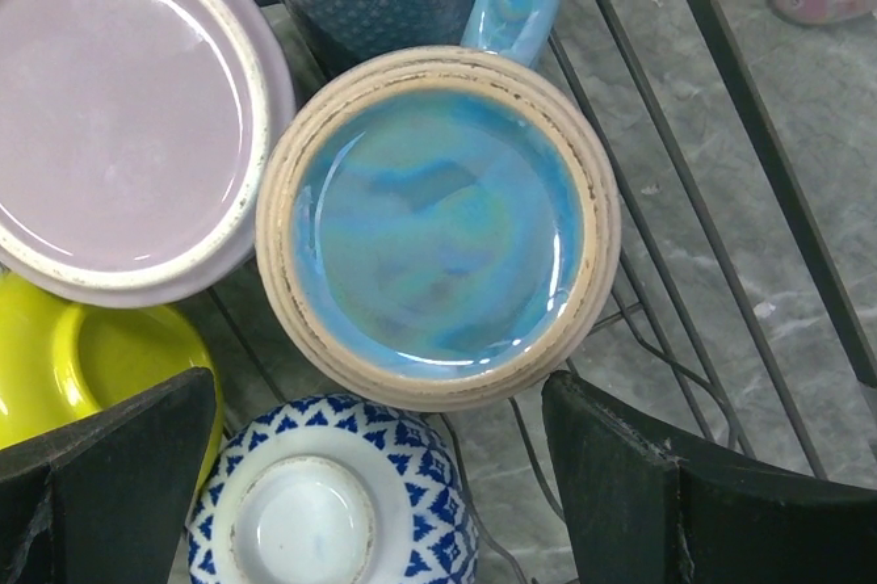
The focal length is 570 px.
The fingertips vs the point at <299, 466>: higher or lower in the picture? The fingertips are higher in the picture.
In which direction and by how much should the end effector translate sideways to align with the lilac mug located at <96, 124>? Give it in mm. Approximately 76 mm left.
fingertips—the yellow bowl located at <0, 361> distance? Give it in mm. The yellow bowl located at <0, 361> is 104 mm away.
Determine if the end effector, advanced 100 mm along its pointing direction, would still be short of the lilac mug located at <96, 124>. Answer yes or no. No.
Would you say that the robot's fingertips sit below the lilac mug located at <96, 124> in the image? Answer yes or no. Yes.
